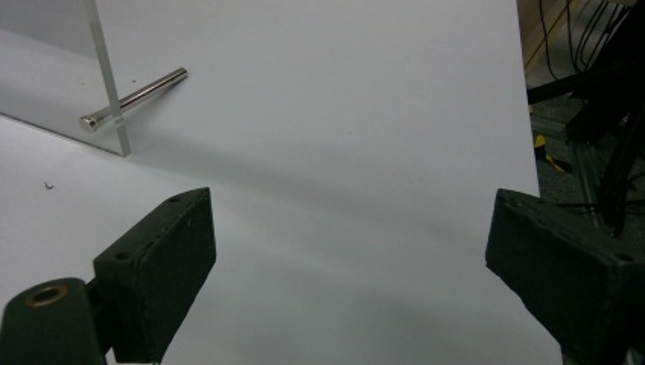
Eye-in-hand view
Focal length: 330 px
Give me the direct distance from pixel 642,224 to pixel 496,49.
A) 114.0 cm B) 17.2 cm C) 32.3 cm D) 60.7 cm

A

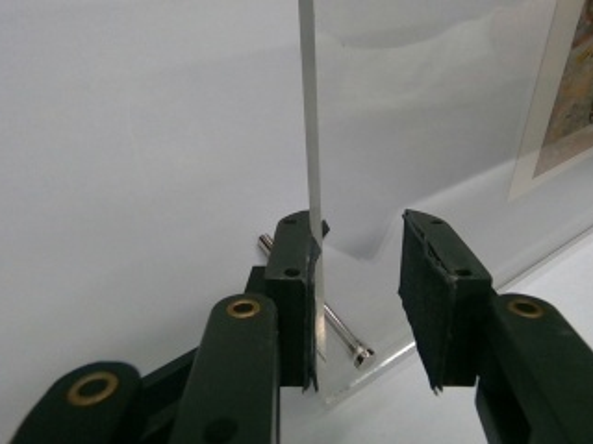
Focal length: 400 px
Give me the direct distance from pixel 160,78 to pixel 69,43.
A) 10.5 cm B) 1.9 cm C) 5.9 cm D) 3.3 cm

C

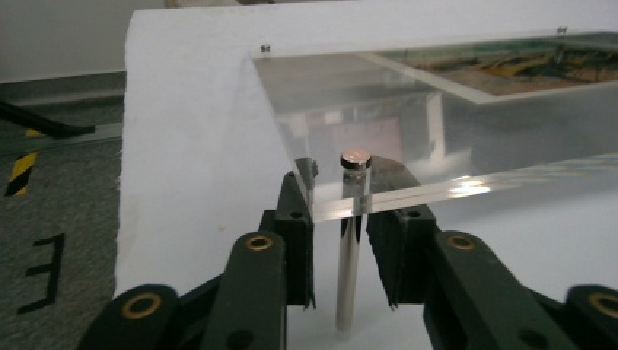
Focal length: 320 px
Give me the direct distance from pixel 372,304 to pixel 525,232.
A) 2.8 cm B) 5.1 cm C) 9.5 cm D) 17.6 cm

C

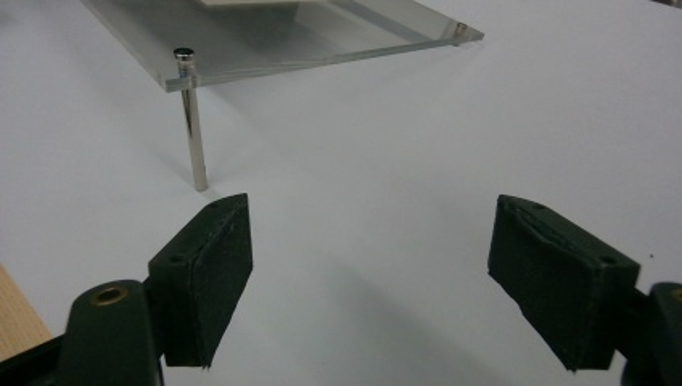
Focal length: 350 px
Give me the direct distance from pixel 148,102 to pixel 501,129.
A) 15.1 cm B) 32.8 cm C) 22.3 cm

C

